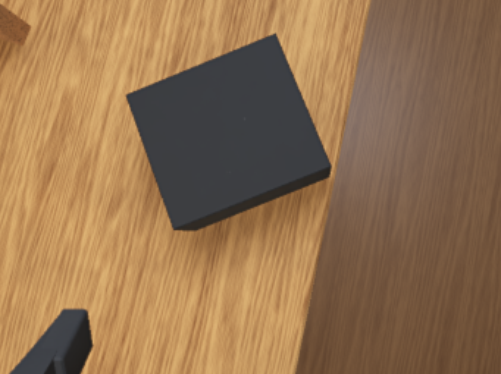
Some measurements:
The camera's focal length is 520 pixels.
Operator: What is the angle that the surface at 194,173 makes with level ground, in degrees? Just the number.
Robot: 0
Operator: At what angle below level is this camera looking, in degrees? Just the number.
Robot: 81
